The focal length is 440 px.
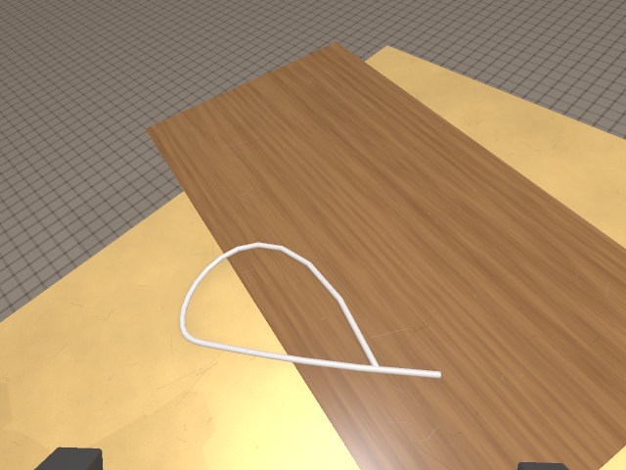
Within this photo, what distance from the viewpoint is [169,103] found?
1.66 m

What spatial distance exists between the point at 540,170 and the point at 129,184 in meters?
1.31

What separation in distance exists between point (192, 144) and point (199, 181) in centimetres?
5.2

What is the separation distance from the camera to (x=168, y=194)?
1.37 m

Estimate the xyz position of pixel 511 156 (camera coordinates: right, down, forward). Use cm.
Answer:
(16.4, -6.5, 36.7)

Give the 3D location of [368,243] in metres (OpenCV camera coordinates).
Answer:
(0.041, 0.006, 0.330)

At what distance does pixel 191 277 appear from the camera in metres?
0.33

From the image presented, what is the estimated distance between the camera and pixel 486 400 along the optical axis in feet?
0.84

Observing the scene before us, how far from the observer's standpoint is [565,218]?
32.4cm

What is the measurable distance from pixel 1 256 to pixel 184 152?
1.19 m

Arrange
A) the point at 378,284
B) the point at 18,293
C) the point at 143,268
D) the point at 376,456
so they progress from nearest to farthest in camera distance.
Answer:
the point at 376,456 < the point at 378,284 < the point at 143,268 < the point at 18,293

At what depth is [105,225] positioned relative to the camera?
1.32 meters

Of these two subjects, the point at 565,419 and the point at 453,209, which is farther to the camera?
the point at 453,209

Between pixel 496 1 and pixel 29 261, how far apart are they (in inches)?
77.74

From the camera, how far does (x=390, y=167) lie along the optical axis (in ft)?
1.23

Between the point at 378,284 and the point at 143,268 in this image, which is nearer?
the point at 378,284

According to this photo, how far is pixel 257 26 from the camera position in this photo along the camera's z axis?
1.93 m

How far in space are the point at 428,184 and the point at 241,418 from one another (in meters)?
0.22

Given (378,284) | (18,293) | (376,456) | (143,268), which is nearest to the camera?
(376,456)

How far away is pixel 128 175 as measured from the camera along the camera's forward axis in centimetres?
144.2

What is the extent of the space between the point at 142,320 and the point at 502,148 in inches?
12.46

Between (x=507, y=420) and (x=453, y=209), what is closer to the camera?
(x=507, y=420)

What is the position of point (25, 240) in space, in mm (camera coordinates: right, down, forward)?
(-856, 16, 1320)
